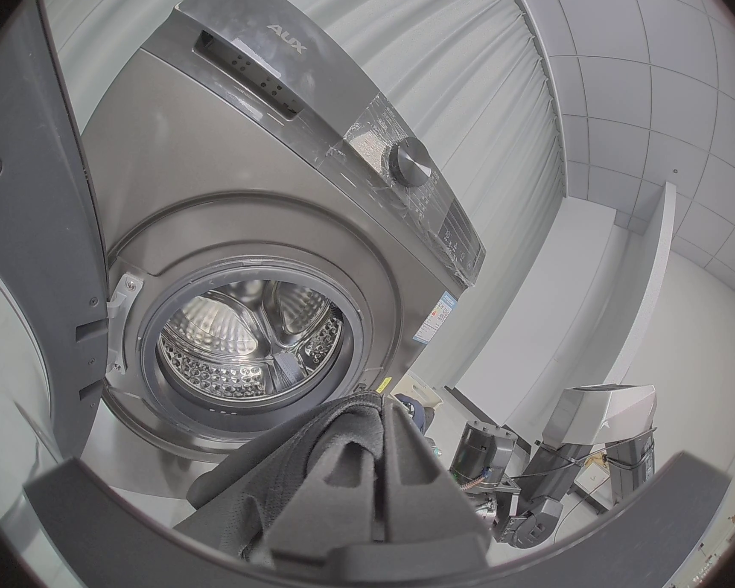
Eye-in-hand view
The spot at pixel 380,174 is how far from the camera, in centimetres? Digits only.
22.7
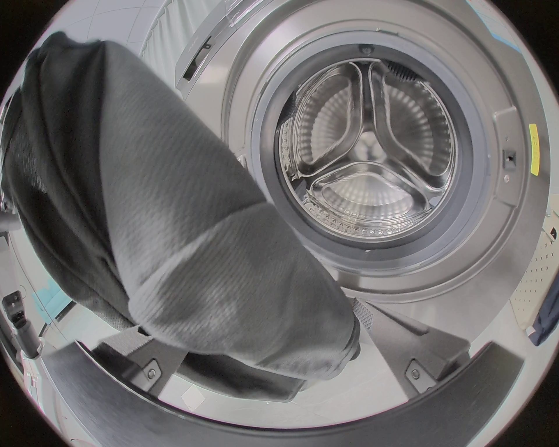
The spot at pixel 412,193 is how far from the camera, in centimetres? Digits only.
35.0
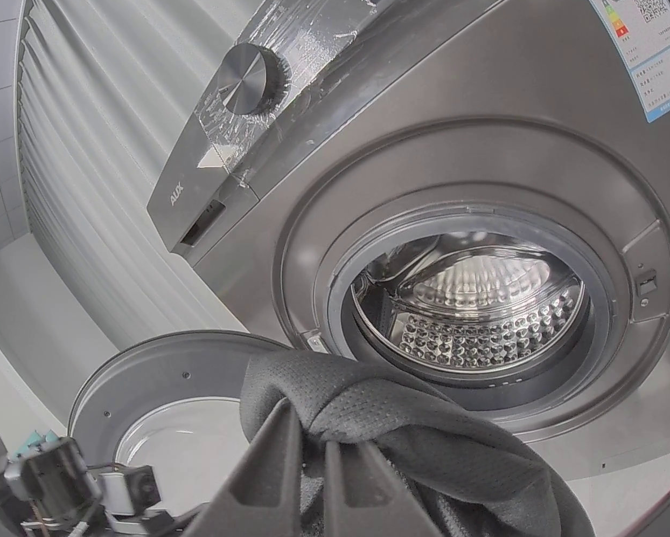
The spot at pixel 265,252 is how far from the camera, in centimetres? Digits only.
31.9
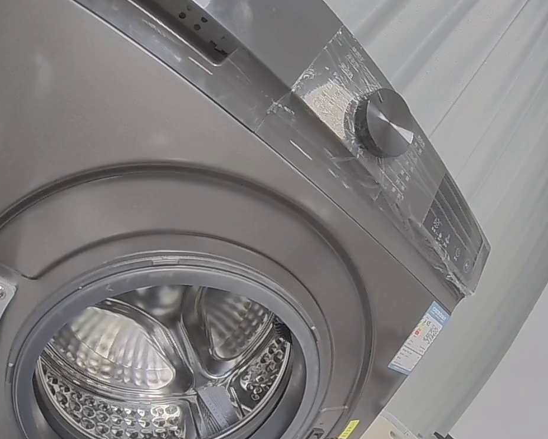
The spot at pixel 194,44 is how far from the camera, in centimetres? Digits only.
20.5
